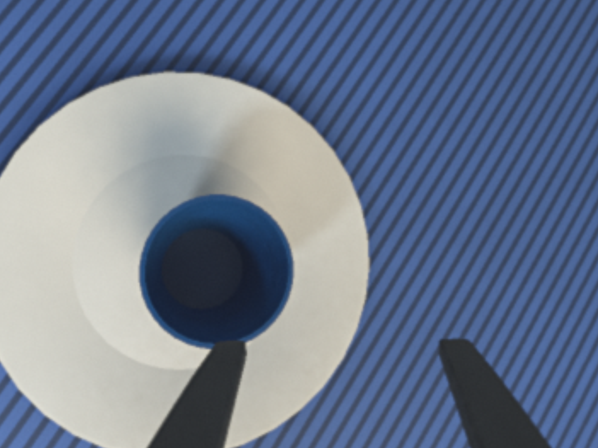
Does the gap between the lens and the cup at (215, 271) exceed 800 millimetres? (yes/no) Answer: no
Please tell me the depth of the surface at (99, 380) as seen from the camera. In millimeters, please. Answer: The surface at (99, 380) lies at roughly 437 millimetres from the camera.
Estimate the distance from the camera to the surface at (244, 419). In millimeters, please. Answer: The distance from the camera to the surface at (244, 419) comes out to 451 millimetres.
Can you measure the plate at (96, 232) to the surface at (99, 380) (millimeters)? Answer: The surface at (99, 380) lies at a distance from the plate at (96, 232) of about 92 millimetres.
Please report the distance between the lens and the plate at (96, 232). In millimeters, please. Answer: Seen from the camera, the plate at (96, 232) lies at a depth of 446 millimetres.
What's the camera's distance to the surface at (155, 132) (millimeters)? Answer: From where the picture was taken, the surface at (155, 132) is about 452 millimetres away.
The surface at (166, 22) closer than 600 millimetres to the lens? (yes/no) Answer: yes
